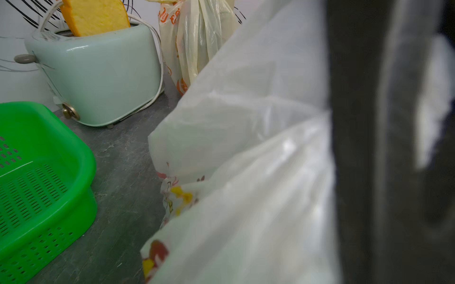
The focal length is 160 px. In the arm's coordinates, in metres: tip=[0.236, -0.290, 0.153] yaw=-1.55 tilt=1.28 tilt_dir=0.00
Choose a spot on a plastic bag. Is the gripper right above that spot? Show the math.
Plastic bag: pixel (236, 227)
Spot straight below the gripper: (217, 279)
Gap right in the image ≈ 0.002 m
Gap up in the image ≈ -0.008 m, after correcting for the viewing angle (in raw pixels, the point is above the landing spot)
Image right, in the arm's axes = (cos(yaw), sin(yaw)) = (cos(-1.55), sin(-1.55)) = (0.021, -1.000)
Image up, in the arm's axes = (-sin(yaw), cos(yaw)) = (1.000, 0.021)
Move = gap right × image right + gap up × image up = 0.002 × (0.021, -1.000) + (-0.008) × (1.000, 0.021) = (-0.008, -0.002) m
Goal = tip + move = (0.236, -0.290) + (-0.008, -0.002) = (0.228, -0.292) m
Distance to move = √((-0.008)² + (-0.002)²) = 0.008 m
Lined up (within 0.02 m)? 0.008 < 0.02, so yes
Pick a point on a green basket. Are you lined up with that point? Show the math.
Green basket: pixel (40, 137)
Spot straight below the gripper: (217, 279)
Gap right in the image ≈ -0.325 m
Gap up in the image ≈ 0.177 m
Image right, in the arm's axes = (cos(yaw), sin(yaw)) = (cos(-1.55), sin(-1.55)) = (0.021, -1.000)
Image up, in the arm's axes = (-sin(yaw), cos(yaw)) = (1.000, 0.021)
Move = gap right × image right + gap up × image up = -0.325 × (0.021, -1.000) + 0.177 × (1.000, 0.021) = (0.170, 0.329) m
Goal = tip + move = (0.236, -0.290) + (0.170, 0.329) = (0.406, 0.039) m
Distance to move = √(0.170² + 0.329²) = 0.370 m
Lined up (within 0.02 m)? 0.370 ≥ 0.02, so no
